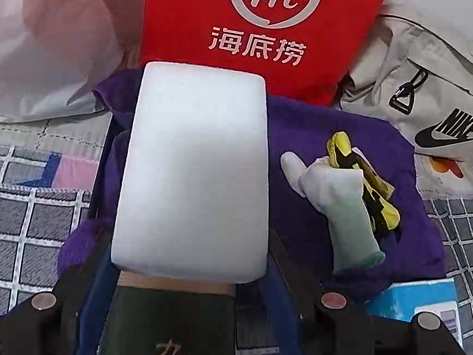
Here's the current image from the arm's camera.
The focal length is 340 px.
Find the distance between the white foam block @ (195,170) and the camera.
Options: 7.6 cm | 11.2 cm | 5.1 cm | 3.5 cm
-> 11.2 cm
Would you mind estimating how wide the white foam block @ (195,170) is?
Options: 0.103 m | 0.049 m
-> 0.049 m
